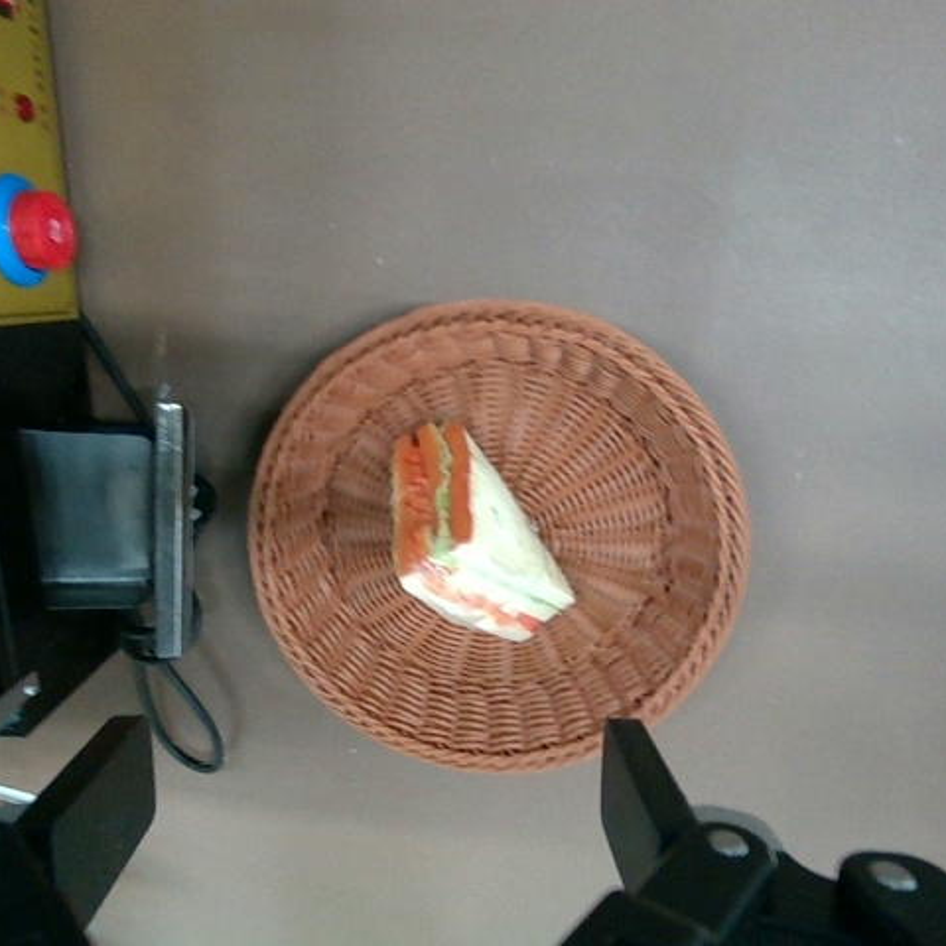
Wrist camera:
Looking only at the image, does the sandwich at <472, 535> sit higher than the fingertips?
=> Yes.
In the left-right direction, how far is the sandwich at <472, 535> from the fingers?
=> 2.9 centimetres to the right, roughly.
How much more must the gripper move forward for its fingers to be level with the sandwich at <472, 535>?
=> About 21.1 centimetres, forward only.
